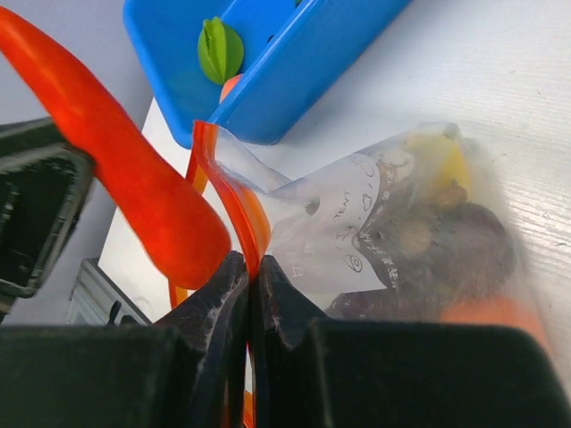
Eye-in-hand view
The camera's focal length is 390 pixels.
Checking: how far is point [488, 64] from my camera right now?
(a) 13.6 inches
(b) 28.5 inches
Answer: a
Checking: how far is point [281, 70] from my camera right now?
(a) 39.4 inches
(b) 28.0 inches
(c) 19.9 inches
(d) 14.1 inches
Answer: d
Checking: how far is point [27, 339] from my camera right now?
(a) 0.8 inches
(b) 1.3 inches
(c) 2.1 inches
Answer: b
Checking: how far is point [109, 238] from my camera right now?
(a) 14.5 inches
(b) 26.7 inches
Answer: b
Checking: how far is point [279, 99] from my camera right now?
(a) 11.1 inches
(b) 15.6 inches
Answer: b
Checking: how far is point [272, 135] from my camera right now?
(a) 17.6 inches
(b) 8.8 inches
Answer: a
